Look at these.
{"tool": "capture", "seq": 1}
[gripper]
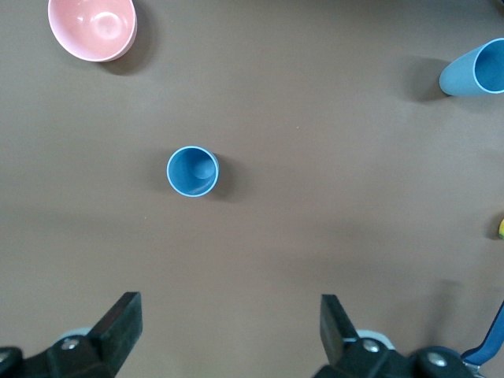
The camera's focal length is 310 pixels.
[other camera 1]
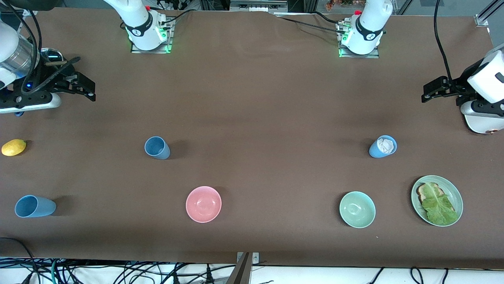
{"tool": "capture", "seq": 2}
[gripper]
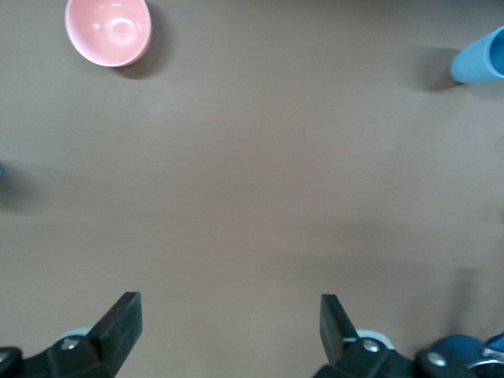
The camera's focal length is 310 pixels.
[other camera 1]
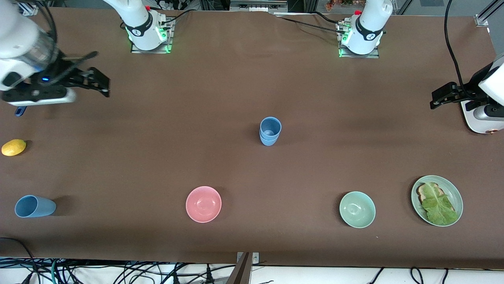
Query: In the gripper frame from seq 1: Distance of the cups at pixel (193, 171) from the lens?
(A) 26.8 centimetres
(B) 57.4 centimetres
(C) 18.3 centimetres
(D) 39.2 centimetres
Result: (B)
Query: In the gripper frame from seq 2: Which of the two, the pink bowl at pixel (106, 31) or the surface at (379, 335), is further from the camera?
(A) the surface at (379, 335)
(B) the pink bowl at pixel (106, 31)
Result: (A)
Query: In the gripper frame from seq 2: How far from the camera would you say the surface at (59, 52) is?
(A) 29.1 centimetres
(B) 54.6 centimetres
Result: (B)
